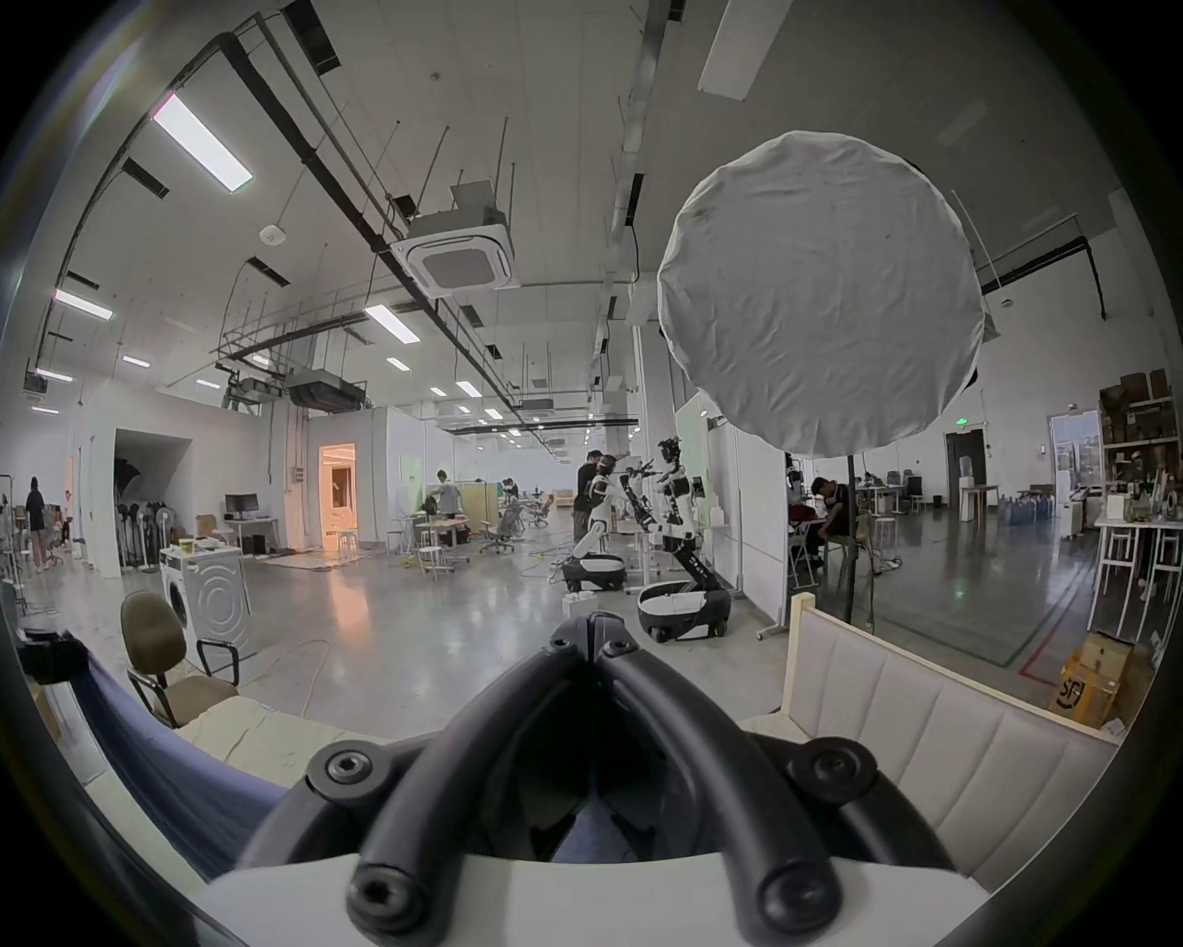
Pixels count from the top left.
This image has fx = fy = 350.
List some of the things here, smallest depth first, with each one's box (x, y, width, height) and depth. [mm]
- ceiling air conditioner: [393, 181, 127, 117]; 2498 mm
- black and white robot: [561, 455, 67, 137]; 3895 mm
- white stool: [416, 546, 36, 35]; 4971 mm
- ceiling air conditioner: [287, 370, 79, 43]; 5395 mm
- white stool: [338, 530, 21, 31]; 5485 mm

